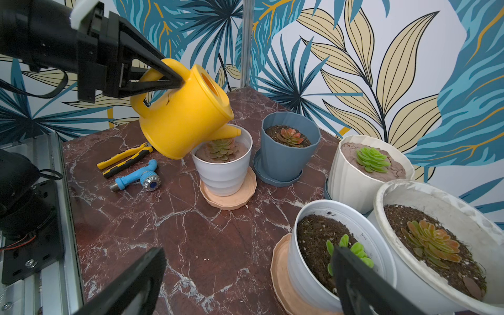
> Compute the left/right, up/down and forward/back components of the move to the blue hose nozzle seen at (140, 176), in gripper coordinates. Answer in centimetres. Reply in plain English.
Using the gripper's own axes, the move from the fingertips to the blue hose nozzle seen at (140, 176) is 25.3 cm left, 13.8 cm down and 28.5 cm forward.
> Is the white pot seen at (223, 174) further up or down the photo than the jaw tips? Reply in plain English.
In the photo, the white pot seen at (223, 174) appears further up.
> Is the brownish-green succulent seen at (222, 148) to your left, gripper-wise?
Yes.
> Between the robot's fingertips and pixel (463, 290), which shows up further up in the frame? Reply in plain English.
In the frame, the robot's fingertips appear further up.
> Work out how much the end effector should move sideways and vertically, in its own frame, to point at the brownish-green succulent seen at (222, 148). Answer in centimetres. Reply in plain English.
Aligning the claw with the brownish-green succulent seen at (222, 148) in the gripper's frame takes 5.5 cm left and 6.2 cm down.
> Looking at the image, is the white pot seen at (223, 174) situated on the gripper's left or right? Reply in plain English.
To reach the white pot seen at (223, 174), the hand has to go left.
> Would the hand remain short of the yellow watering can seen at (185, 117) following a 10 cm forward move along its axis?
Yes.
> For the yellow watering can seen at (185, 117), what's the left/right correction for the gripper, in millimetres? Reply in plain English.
Compared with the fingertips, the yellow watering can seen at (185, 117) sits off to the side by 92 mm left.
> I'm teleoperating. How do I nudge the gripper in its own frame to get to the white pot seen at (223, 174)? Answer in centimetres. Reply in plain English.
In the end effector's own frame, reaching the white pot seen at (223, 174) takes a move of 4.7 cm left, 9.0 cm down and 21.7 cm forward.
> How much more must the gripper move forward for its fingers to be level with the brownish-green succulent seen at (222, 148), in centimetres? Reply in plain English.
Moving straight along its axis, the tool tip reaches the level of the brownish-green succulent seen at (222, 148) after 26.5 cm.
